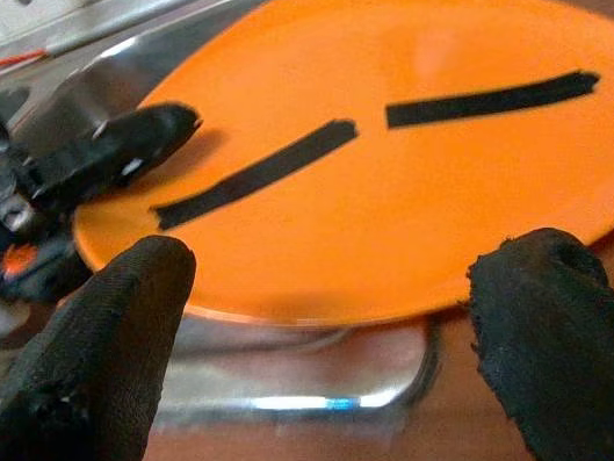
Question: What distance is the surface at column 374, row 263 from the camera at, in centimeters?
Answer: 15.2 centimeters

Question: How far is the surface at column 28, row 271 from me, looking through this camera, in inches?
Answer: 7.1 inches

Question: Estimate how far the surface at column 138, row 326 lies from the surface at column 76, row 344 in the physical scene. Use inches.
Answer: 0.5 inches

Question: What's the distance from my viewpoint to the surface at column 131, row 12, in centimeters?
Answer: 52.7 centimeters

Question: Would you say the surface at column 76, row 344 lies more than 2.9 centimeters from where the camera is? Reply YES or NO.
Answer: YES

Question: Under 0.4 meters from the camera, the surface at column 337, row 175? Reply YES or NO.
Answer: YES

